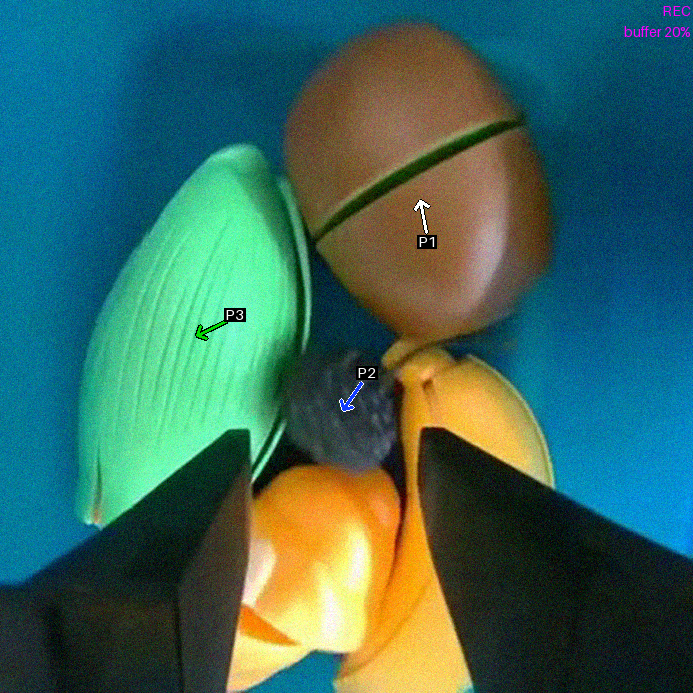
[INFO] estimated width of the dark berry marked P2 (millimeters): 25
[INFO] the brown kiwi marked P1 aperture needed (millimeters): 47
